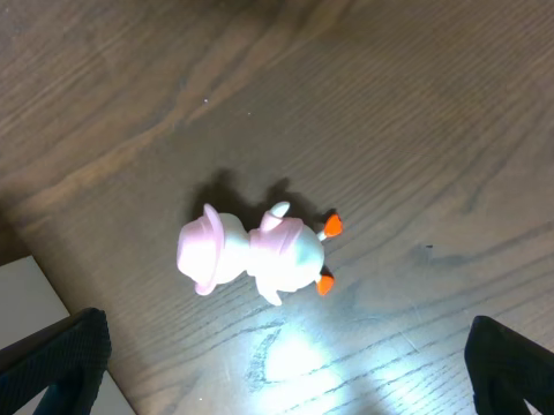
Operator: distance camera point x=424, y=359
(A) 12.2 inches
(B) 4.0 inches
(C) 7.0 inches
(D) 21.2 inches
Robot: A
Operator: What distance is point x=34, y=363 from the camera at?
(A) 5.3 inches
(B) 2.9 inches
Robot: B
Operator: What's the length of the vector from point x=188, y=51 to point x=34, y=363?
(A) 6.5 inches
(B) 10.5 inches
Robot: B
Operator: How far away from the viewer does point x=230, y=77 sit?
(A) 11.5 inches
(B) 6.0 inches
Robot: A
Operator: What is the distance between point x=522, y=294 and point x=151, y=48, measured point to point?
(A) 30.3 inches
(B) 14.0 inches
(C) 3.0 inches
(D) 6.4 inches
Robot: B
